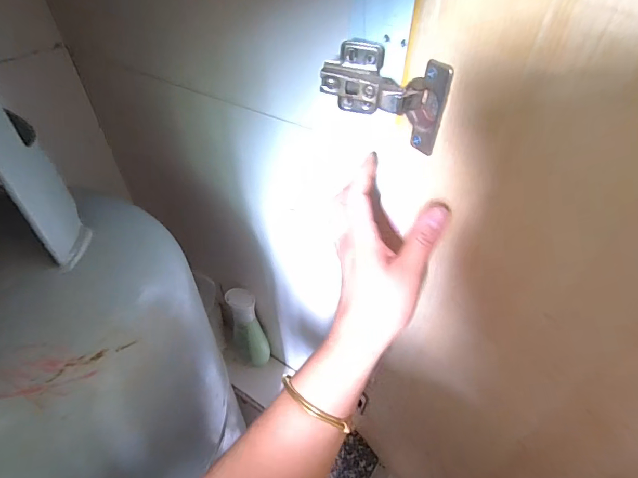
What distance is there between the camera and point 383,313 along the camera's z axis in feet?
0.93

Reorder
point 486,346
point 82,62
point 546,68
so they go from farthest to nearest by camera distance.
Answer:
point 82,62
point 486,346
point 546,68

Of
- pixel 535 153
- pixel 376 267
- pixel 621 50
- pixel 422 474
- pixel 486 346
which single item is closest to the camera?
pixel 621 50

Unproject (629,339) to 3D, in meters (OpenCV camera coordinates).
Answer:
(0.183, 0.059, 0.218)

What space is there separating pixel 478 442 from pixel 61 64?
0.70 meters

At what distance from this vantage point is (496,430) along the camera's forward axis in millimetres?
353

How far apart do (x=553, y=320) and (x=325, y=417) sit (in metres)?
0.17

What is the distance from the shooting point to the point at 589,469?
11.20 inches

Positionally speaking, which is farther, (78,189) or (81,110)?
(81,110)

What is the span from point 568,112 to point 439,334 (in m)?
0.23

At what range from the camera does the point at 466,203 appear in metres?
0.28

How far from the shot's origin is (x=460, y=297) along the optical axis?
0.32 meters

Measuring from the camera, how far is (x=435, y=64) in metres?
0.25

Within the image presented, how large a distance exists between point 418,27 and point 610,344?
234 mm

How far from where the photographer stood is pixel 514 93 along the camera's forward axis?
21.9 centimetres

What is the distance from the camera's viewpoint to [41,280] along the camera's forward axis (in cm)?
30.1

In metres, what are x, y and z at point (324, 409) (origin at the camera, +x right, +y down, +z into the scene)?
(0.005, 0.119, 0.274)

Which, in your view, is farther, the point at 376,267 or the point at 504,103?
the point at 376,267

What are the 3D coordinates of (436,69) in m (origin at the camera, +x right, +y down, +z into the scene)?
(0.078, -0.111, 0.252)

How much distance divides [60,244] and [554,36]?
0.34 m

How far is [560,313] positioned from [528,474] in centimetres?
18.9

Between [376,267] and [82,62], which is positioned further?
[82,62]

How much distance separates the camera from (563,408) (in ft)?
0.92
